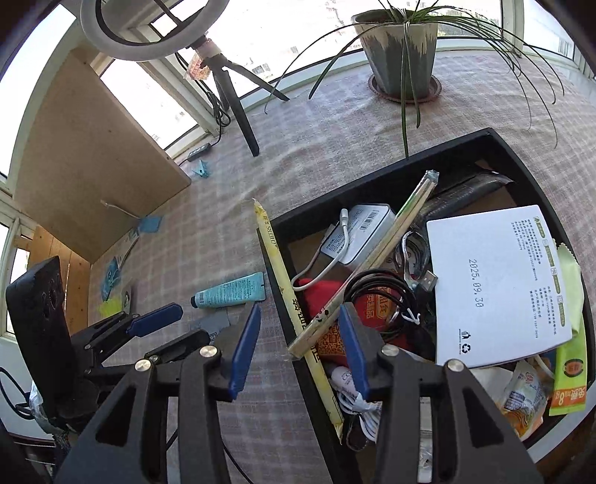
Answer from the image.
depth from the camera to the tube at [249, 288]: 27.6 centimeters
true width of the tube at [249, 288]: 3.0 centimeters
